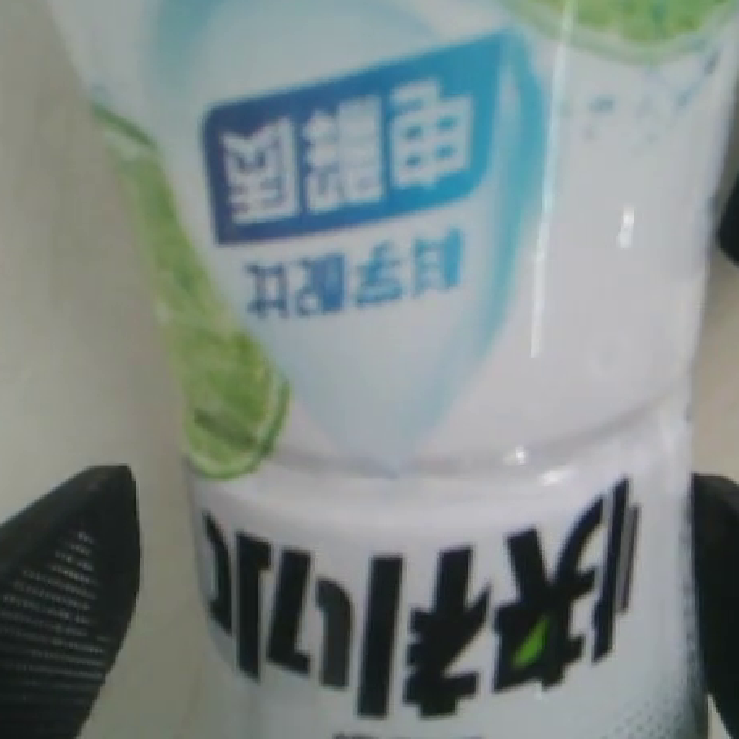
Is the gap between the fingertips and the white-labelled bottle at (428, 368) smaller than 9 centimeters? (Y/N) Y
